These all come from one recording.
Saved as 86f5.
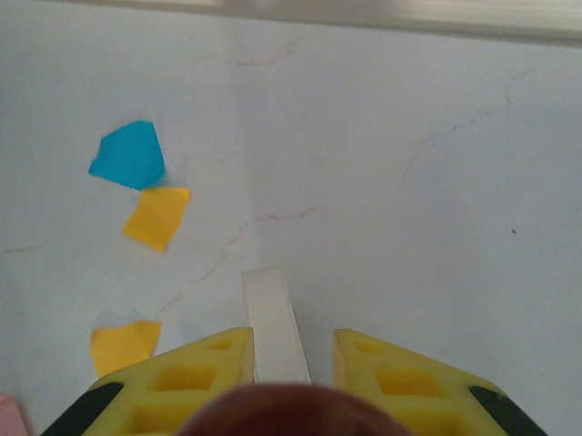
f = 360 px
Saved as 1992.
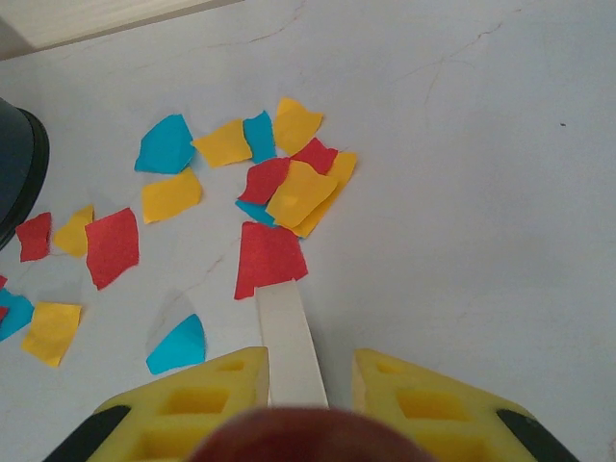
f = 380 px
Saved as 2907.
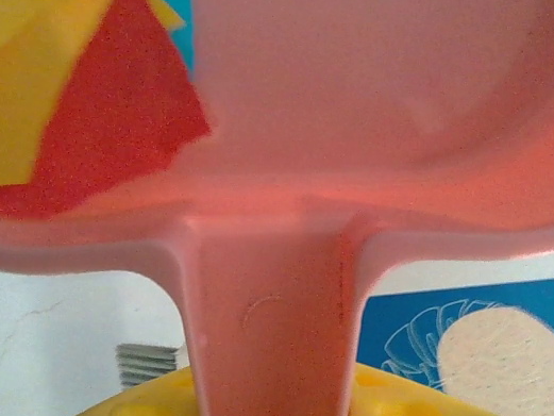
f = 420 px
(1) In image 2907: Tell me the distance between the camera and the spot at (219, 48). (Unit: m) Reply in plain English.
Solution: About 0.079 m.
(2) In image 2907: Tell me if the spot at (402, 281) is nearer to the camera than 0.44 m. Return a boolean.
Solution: False
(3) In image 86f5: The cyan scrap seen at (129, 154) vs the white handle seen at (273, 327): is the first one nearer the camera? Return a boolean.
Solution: False
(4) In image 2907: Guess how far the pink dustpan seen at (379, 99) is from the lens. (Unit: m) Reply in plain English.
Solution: The depth is 0.083 m.
